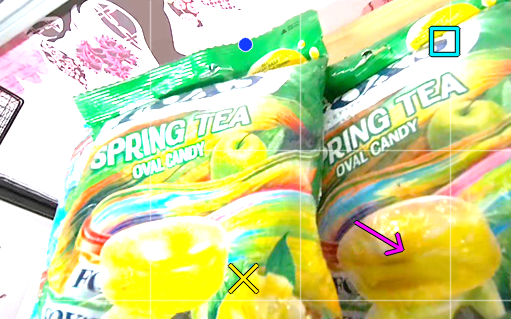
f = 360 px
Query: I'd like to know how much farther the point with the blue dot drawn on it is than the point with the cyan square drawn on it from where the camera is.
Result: 0.059 m
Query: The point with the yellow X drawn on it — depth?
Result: 0.120 m
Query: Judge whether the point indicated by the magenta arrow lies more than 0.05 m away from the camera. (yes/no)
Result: yes
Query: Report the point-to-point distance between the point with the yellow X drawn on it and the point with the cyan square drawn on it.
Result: 0.108 m
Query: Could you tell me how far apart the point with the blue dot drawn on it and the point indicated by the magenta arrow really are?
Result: 0.123 m
